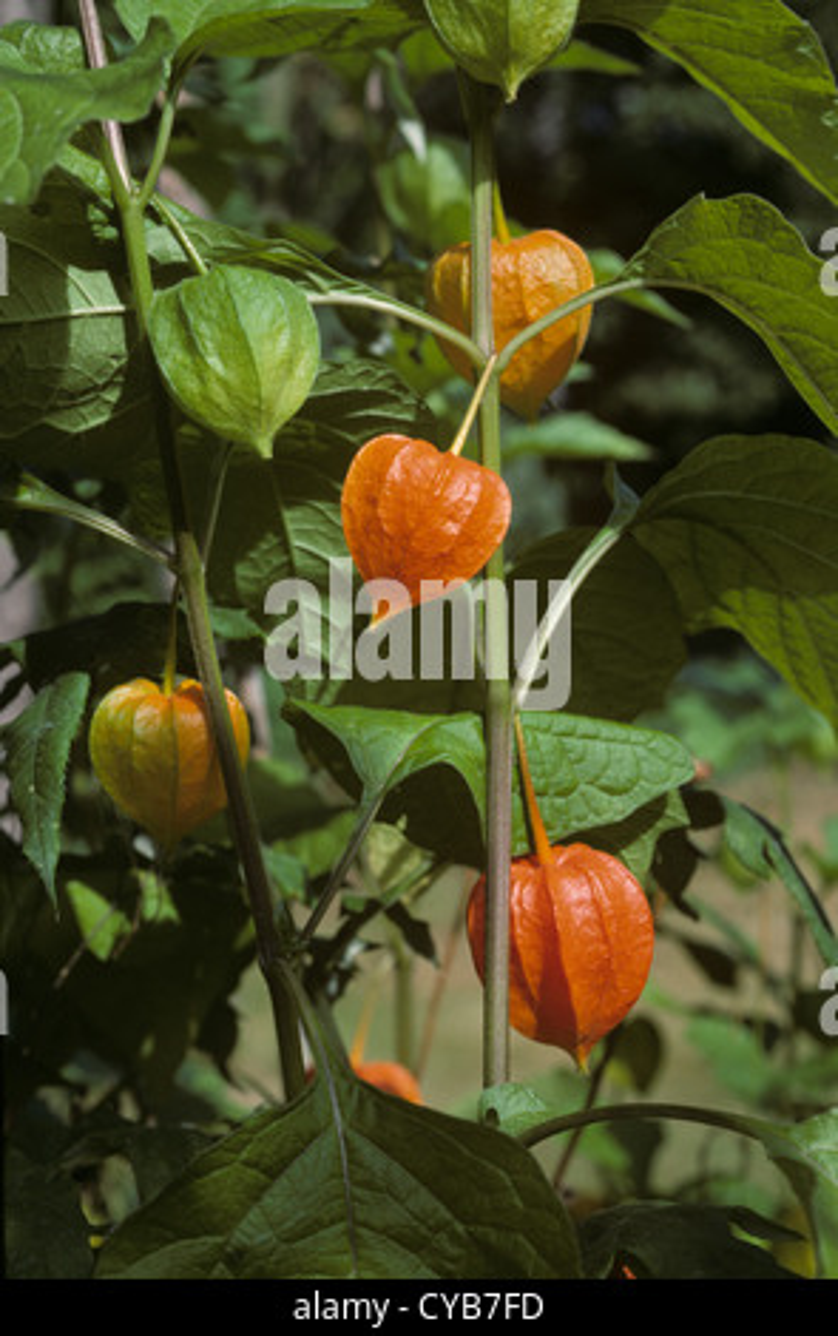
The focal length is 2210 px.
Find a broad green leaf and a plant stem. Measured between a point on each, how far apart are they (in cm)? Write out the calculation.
Broad green leaf: pixel (353, 1203), depth ≈ 51.5 cm
Plant stem: pixel (498, 598), depth ≈ 55.8 cm
Offset across the image ≈ 14.7 cm
Depth offset = 55.8 − 51.5 = 4.3 cm
Distance = √(offset across the image² + depth offset²) = √(14.7² + 4.3²) = 15.3 cm
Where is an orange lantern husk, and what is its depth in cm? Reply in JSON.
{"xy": [569, 942], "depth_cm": 54.0}
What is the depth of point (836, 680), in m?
0.633
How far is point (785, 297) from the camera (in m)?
0.549
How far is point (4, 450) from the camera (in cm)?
59.2
